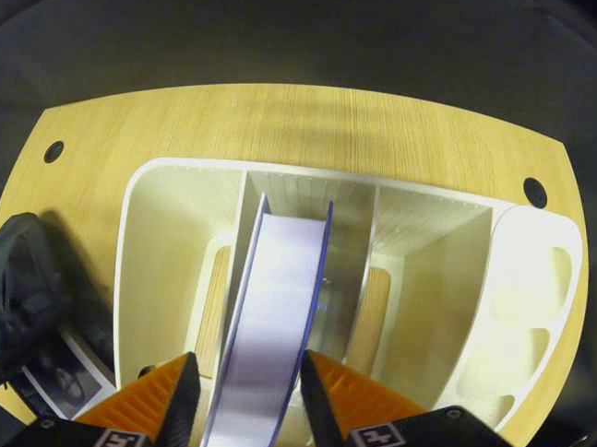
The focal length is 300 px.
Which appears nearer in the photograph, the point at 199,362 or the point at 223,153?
the point at 199,362

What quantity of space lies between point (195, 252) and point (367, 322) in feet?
0.69

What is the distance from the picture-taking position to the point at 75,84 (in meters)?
0.36

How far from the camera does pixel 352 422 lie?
3.01 inches

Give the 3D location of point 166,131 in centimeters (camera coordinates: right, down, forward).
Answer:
(-19.3, -16.4, 40.2)

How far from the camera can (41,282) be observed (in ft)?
0.90

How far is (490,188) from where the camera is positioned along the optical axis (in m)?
0.35

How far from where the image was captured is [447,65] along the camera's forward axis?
0.864 feet

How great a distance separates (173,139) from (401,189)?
1.162 feet

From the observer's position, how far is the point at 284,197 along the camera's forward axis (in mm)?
205

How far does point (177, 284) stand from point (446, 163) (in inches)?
14.74

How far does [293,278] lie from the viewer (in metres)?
0.11

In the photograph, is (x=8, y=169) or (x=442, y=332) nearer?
(x=442, y=332)

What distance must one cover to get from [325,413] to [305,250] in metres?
0.07

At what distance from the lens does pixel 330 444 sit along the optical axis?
7.2 cm

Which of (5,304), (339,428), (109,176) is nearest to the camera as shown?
(339,428)

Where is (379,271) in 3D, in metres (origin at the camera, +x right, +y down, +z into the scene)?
(0.091, 0.058, 0.316)

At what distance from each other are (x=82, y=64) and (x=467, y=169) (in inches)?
23.00

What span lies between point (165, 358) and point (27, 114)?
27.79 inches

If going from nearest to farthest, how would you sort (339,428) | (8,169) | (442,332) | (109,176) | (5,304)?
(339,428) → (442,332) → (5,304) → (109,176) → (8,169)

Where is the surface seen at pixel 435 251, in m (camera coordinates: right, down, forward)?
(0.124, 0.025, 0.244)

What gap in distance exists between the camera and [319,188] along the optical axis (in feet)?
0.60

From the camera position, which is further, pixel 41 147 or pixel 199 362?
pixel 41 147
